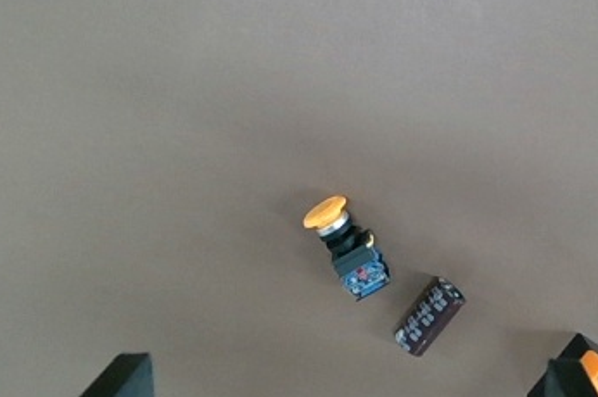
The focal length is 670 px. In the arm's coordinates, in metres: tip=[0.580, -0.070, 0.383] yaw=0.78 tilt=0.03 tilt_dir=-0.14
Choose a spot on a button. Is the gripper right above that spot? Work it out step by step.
Button: pixel (344, 242)
Spot straight below the gripper: (373, 140)
Error right in the image ≈ -0.024 m
Error up in the image ≈ -0.078 m
Image right, in the arm's axes = (cos(yaw), sin(yaw)) = (cos(0.78), sin(0.78)) = (0.711, 0.703)
Image up, in the arm's axes = (-sin(yaw), cos(yaw)) = (-0.703, 0.711)
Move = error right × image right + error up × image up = -0.024 × (0.711, 0.703) + (-0.078) × (-0.703, 0.711) = (0.038, -0.072) m
New position = tip + move = (0.580, -0.070) + (0.038, -0.072) = (0.618, -0.142) m
Length of the move = √(0.038² + (-0.072)²) = 0.081 m
Lined up (within 0.02 m)? 0.081 ≥ 0.02, so no
